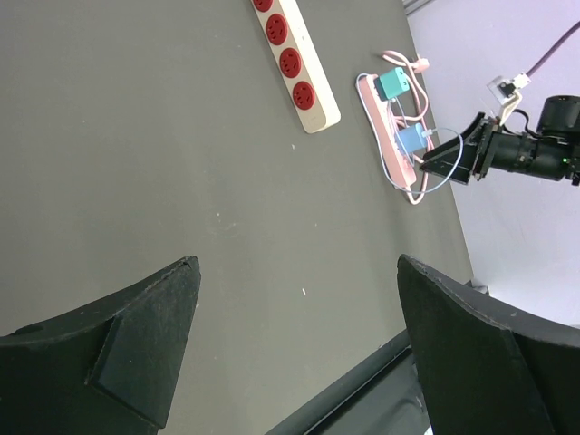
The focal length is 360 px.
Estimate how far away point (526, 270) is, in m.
0.799
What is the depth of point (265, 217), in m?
0.407
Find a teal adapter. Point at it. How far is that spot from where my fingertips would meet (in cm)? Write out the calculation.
Where the fingertips would meet: at (296, 263), depth ≈ 14.9 cm
Teal adapter: at (391, 83), depth ≈ 58.5 cm
Ahead = object depth - fingertip depth = 58.5 - 14.9 = 43.6 cm
Right of the fingertips ≈ 16.1 cm
Down from the fingertips ≈ -24.2 cm
Distance = √(ahead² + right² + down²) = √(43.6² + 16.1² + (-24.2)²) = 52.4 cm
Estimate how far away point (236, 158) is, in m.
0.393
